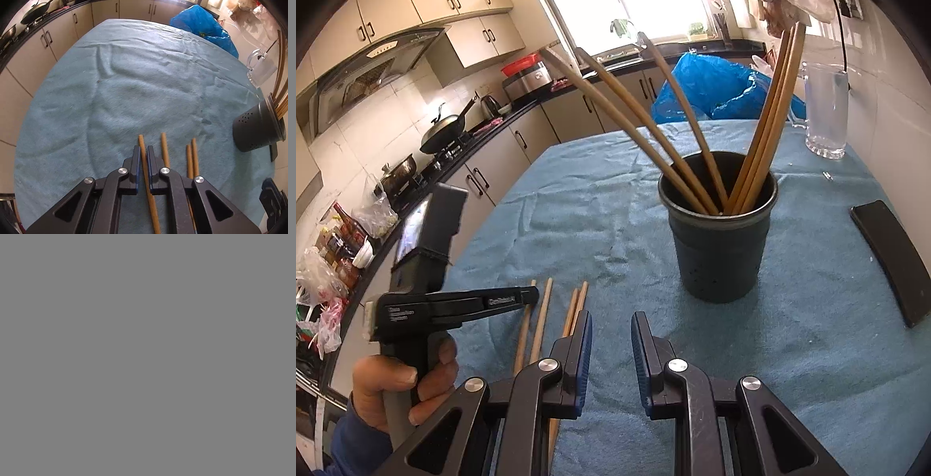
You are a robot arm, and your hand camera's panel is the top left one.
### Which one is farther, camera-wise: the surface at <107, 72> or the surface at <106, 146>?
the surface at <107, 72>

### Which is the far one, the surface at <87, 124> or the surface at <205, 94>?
the surface at <205, 94>

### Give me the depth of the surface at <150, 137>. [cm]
13.6 cm

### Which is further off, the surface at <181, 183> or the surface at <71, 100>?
the surface at <71, 100>

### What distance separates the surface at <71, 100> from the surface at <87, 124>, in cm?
5.1 cm

